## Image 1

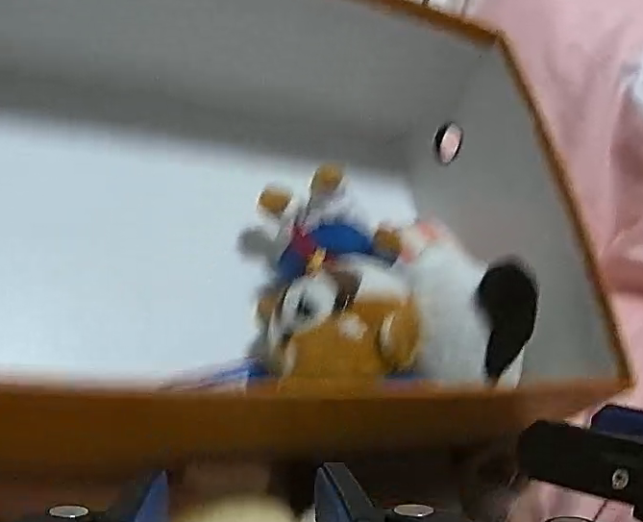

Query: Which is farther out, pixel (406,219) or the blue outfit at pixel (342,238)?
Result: pixel (406,219)
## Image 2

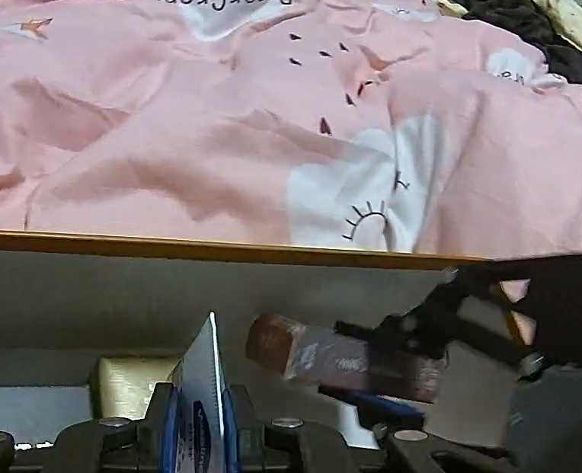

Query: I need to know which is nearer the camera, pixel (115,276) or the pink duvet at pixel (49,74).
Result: pixel (115,276)
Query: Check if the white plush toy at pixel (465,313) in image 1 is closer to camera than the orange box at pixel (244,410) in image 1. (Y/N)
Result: N
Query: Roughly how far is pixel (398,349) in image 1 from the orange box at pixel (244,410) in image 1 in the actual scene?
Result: ~10.0 centimetres
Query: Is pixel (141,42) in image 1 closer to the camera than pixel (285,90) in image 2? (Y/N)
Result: Y
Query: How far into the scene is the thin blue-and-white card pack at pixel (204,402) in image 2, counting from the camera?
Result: ~12.7 centimetres
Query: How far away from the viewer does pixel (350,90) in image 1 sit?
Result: ~41.4 centimetres
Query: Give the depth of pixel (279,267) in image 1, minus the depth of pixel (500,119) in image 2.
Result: -10.3 centimetres
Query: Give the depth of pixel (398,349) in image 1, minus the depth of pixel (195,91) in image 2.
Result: -10.5 centimetres
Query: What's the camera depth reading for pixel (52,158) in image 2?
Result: ~34.5 centimetres
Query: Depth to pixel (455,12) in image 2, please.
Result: ~92.8 centimetres
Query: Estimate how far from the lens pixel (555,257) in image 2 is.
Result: ~20.8 centimetres
